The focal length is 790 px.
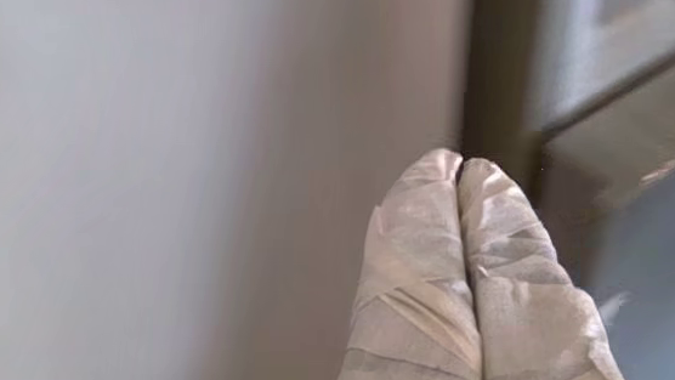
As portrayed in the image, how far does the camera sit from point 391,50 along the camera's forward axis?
1.247 ft

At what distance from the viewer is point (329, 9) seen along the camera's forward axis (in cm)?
34.0

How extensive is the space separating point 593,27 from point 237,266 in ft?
0.80

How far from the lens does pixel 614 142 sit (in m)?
0.47

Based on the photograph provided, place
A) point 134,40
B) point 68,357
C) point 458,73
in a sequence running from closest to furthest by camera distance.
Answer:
point 134,40
point 68,357
point 458,73

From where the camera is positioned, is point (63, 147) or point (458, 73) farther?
point (458, 73)

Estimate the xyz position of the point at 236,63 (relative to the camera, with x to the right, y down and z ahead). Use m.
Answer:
(-0.040, -0.050, 0.323)

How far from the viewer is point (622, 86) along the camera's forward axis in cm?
50.2

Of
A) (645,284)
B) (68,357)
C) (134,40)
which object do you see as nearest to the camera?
(134,40)

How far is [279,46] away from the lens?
33.3cm

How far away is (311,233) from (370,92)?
82mm

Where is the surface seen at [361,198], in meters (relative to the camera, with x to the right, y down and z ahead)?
(0.013, 0.005, 0.430)

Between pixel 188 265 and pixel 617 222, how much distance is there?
243 millimetres

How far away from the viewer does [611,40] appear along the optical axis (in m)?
0.47

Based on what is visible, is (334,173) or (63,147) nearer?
(63,147)

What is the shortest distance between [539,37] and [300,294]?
191mm

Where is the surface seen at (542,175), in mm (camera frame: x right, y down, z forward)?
(126, -9, 483)

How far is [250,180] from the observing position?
36.7cm

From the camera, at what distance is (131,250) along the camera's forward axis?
13.49 inches

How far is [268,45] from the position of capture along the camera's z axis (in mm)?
329

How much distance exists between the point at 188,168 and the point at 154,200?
0.02 m

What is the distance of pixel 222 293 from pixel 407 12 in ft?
0.54

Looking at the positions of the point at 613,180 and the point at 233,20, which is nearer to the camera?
the point at 233,20
